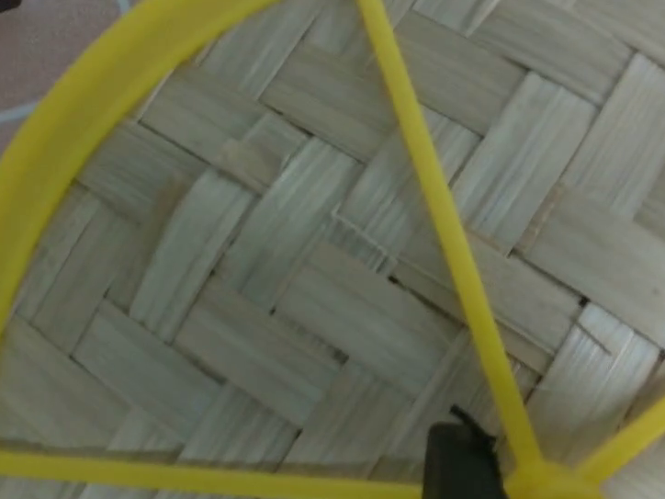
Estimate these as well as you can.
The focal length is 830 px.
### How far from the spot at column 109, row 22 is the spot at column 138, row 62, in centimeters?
8.7cm

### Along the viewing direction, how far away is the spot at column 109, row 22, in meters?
0.234m

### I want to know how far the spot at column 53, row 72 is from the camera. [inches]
9.2in

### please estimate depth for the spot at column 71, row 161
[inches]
6.1in

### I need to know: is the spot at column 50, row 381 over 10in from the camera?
Nope

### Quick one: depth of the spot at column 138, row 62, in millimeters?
156mm

